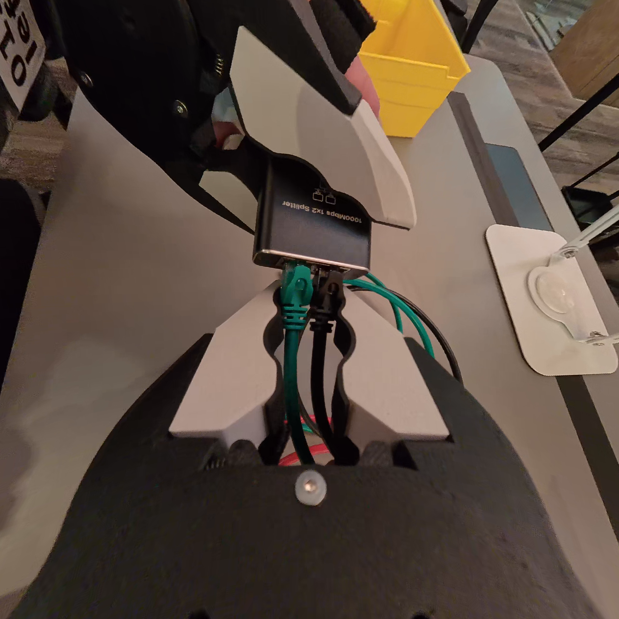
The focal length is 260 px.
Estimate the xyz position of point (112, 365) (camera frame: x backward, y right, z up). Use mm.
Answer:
(-227, -172, -49)

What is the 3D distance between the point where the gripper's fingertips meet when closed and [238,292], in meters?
0.14

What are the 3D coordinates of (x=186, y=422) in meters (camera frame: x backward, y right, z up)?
(-0.065, -0.031, -0.028)

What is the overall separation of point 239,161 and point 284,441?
8.64 inches

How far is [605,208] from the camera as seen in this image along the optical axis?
1.61 metres

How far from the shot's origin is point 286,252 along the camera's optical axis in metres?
0.10

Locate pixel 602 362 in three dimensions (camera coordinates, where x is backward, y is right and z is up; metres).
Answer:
(-0.355, 0.401, -0.073)

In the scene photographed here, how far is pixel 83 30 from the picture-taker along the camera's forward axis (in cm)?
8.8

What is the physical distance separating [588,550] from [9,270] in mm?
633

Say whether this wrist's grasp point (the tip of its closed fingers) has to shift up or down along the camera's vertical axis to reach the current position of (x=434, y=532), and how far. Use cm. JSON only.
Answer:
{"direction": "down", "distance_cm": 5.3}

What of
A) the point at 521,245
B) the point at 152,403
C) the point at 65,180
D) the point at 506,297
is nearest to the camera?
the point at 152,403

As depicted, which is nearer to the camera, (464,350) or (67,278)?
(67,278)

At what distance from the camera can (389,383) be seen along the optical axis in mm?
76

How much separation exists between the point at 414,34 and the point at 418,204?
27.7 cm

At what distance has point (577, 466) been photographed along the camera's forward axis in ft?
0.98

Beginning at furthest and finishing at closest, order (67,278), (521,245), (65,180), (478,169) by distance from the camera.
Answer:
(478,169), (521,245), (65,180), (67,278)

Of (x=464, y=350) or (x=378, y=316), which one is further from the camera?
(x=464, y=350)

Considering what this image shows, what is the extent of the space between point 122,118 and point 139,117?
1.0cm

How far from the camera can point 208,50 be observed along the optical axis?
8.7 cm

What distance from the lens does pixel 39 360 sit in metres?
0.22

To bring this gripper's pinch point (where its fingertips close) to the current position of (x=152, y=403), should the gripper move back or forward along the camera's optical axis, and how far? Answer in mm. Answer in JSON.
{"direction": "back", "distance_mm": 83}

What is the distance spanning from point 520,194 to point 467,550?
578 millimetres

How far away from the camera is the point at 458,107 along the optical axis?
0.49m

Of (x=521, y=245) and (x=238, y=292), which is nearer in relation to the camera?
(x=238, y=292)

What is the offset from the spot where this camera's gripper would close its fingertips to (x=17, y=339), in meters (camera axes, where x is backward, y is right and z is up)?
(-0.065, -0.244, -0.040)

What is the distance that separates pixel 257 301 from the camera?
112 millimetres

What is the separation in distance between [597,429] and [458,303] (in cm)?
22.7
